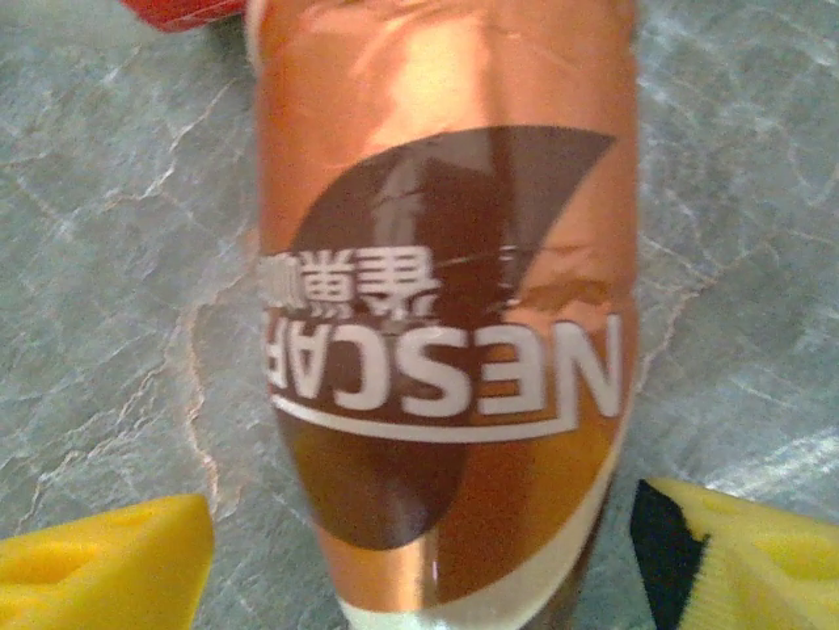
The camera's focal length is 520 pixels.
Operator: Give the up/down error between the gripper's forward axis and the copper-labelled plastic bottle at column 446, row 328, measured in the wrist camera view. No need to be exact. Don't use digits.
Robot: Up forty-eight millimetres
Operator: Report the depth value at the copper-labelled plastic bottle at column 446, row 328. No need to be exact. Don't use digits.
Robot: Fifty-three millimetres
